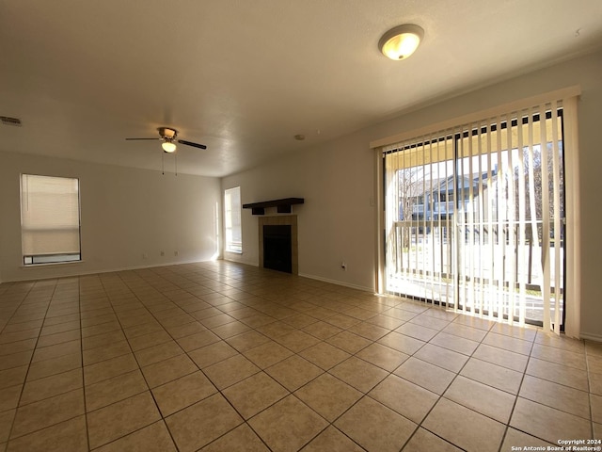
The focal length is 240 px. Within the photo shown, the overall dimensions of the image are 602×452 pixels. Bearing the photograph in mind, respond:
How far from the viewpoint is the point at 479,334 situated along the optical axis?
8.08 ft

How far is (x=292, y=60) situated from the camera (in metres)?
2.31

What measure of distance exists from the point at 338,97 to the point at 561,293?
3.17 m

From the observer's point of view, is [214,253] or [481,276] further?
[214,253]

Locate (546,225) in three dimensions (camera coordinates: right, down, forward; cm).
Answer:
(244, 0, 243)

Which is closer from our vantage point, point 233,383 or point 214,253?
point 233,383

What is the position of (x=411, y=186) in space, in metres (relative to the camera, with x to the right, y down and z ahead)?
(1.55, -0.55, 3.43)

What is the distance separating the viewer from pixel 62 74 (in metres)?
2.42

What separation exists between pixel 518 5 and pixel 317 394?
309cm

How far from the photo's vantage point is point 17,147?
4.64 meters

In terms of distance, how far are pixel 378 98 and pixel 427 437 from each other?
324 cm

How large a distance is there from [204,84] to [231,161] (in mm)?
3337

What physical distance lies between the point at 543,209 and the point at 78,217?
8251mm

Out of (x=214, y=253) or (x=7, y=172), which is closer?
(x=7, y=172)

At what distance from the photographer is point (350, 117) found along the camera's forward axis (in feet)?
11.8

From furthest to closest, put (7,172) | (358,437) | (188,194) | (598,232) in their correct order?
(188,194)
(7,172)
(598,232)
(358,437)

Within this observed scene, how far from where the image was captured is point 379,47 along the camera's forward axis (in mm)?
2129

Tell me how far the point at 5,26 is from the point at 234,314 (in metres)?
3.23

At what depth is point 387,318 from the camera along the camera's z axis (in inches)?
114

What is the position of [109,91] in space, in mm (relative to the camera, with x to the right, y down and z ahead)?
(-2148, -1504, 2740)

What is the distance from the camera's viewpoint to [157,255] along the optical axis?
6793mm

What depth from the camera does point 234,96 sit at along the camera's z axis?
2938 millimetres

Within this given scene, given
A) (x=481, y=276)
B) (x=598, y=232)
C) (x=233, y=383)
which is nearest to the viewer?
(x=233, y=383)
